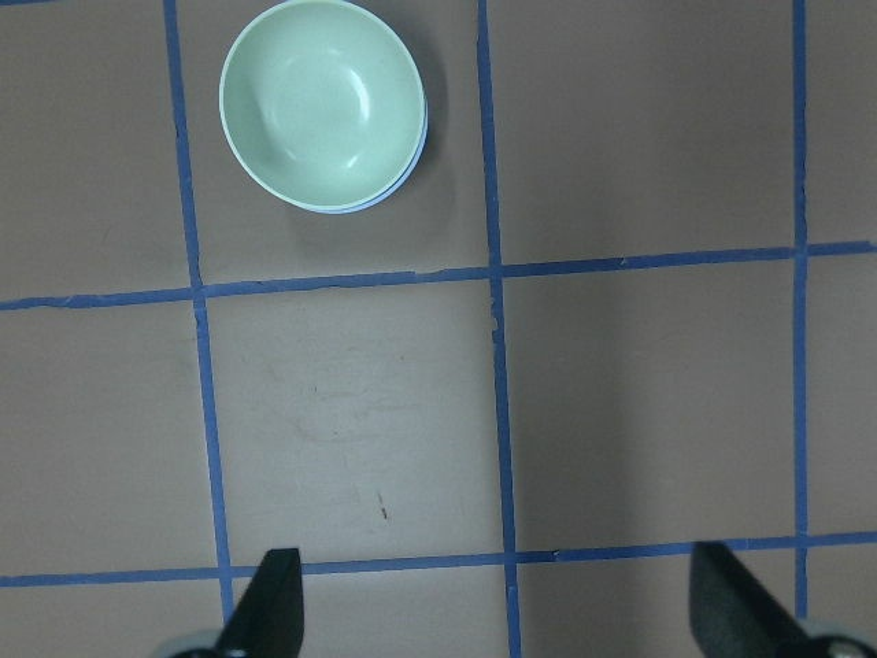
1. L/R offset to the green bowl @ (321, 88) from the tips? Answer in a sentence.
The horizontal offset in the image from the tool tip to the green bowl @ (321, 88) is 10.7 centimeters to the left.
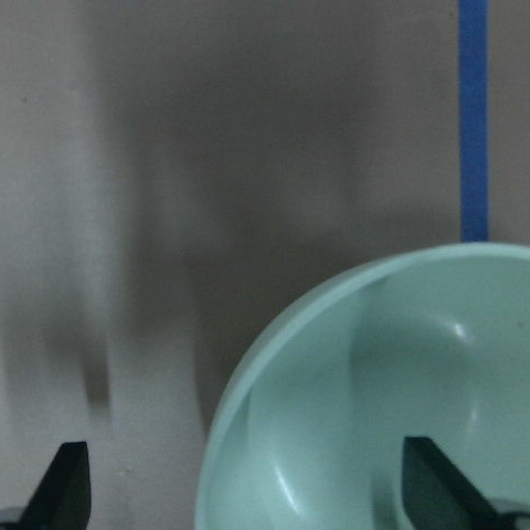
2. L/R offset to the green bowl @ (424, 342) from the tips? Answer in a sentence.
The horizontal offset in the image from the tool tip to the green bowl @ (424, 342) is 6.2 centimeters to the right.
